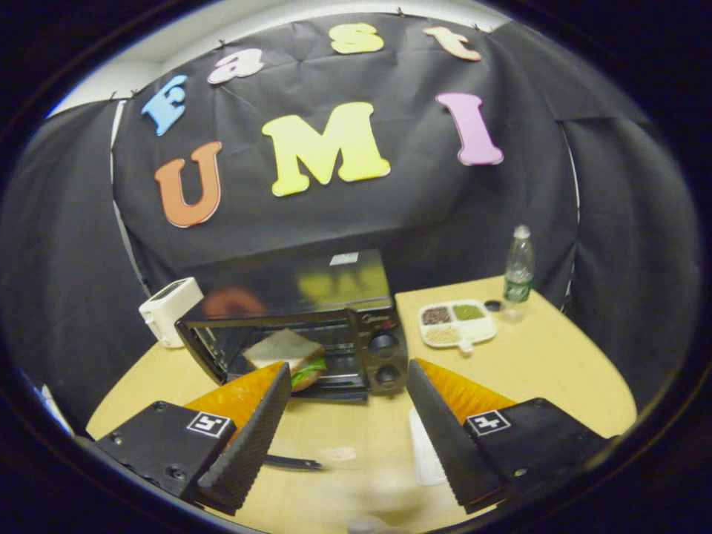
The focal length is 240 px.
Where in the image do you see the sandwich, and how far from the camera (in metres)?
(288,357), 0.367 metres

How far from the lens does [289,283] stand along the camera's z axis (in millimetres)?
373

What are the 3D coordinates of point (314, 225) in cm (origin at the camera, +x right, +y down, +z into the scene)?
(-11.8, -13.8, 67.7)

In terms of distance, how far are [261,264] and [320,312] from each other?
0.506 metres

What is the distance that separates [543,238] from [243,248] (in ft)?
3.333

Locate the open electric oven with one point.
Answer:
(314, 334)

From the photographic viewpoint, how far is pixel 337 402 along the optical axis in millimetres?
329

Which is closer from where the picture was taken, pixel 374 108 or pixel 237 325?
pixel 237 325

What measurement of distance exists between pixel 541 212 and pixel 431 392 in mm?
845

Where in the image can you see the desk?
(537, 371)

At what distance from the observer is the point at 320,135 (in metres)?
0.600

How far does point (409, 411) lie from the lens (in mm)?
286

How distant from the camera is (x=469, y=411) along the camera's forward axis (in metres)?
0.080

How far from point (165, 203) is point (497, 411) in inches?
40.04

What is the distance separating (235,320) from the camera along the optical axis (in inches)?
11.05

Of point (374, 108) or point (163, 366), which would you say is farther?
point (374, 108)

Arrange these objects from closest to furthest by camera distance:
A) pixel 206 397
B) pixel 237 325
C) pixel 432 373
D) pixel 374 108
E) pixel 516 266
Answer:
pixel 206 397, pixel 432 373, pixel 237 325, pixel 516 266, pixel 374 108

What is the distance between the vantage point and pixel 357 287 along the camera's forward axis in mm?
319

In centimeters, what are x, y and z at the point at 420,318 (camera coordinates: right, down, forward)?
(14.7, 13.1, 51.5)

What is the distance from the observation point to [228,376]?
33.7cm
